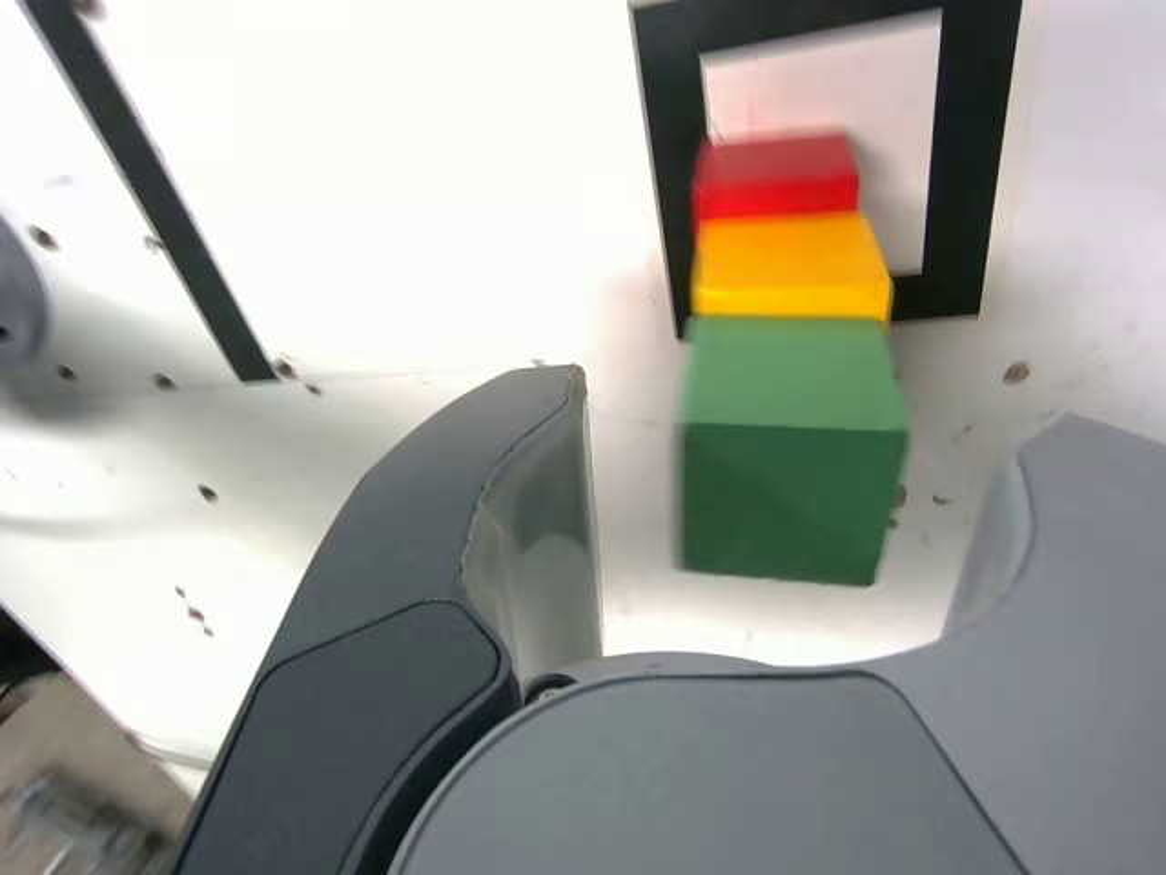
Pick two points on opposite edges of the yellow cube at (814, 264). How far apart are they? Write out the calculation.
Actual size ~ 4.1 cm
Edges: (697, 261), (885, 267)
Size in pixels = sqrt((885 - 697)**2 + (267 - 261)**2) = 188 px
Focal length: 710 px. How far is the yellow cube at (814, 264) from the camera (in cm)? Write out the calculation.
Depth = focal length * actual size / size in pixels = 710 * 4.1 / 188 = 15.5 cm
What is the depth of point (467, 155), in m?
0.227
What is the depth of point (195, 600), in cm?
41.9
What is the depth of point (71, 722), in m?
2.384
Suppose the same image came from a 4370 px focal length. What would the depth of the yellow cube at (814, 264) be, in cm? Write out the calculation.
Depth = focal length * actual size / size in pixels = 4370 * 4.1 / 188 = 95.3 cm
